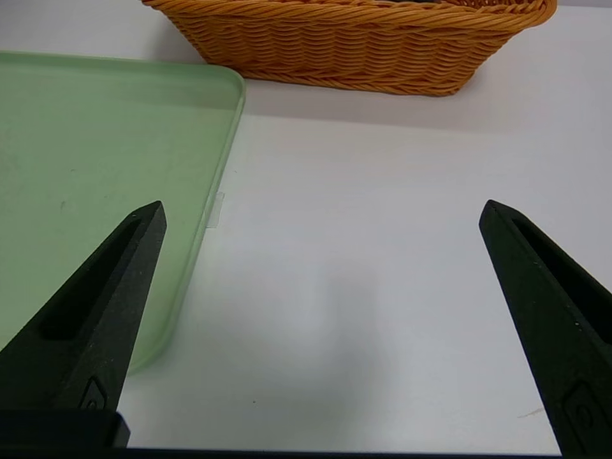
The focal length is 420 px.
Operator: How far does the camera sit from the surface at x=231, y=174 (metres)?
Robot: Around 0.308 m.
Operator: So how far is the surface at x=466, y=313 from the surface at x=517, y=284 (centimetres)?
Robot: Around 14.9 cm.
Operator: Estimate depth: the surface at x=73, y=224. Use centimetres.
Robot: Around 27.5 cm.
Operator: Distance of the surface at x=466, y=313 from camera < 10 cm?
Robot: No.
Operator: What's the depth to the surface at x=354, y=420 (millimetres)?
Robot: Around 208 mm.
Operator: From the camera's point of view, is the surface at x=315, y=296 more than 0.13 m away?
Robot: Yes.
